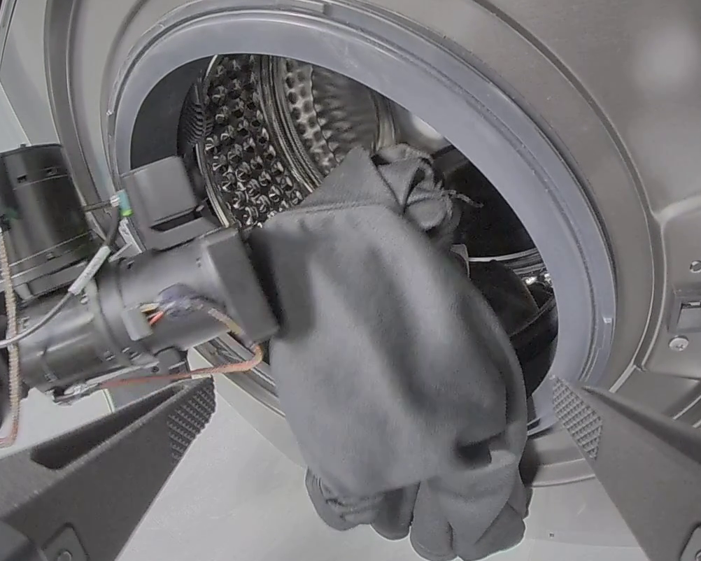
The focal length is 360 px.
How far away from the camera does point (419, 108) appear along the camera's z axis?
0.098 meters

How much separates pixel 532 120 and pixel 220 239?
126 millimetres

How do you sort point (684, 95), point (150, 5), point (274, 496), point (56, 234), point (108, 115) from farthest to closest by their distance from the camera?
point (274, 496)
point (108, 115)
point (56, 234)
point (150, 5)
point (684, 95)

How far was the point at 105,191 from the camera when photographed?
0.275m

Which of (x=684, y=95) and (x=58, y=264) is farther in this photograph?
(x=58, y=264)

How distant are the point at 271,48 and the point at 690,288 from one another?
0.172 metres

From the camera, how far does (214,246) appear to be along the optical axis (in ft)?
0.487

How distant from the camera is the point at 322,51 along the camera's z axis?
9.9 centimetres

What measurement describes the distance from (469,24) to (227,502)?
0.725m

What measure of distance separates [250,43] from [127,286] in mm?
120

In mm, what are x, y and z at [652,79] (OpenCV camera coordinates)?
(77, -47, 64)

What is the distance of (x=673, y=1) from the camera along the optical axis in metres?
0.048

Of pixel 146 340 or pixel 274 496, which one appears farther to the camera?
pixel 274 496

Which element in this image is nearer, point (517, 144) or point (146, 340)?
point (517, 144)

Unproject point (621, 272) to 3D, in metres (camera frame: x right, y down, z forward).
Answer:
(0.094, 0.001, 0.109)

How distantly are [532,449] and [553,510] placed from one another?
0.365ft

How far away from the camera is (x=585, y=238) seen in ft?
0.346

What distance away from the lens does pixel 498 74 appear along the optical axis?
0.280 feet

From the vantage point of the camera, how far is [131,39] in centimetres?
14.4

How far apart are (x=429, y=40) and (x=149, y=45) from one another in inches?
5.15

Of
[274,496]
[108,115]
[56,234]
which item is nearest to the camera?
[56,234]

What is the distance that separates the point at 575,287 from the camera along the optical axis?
120 mm

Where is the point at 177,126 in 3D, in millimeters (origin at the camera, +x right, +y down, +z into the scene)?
(-124, -102, 227)
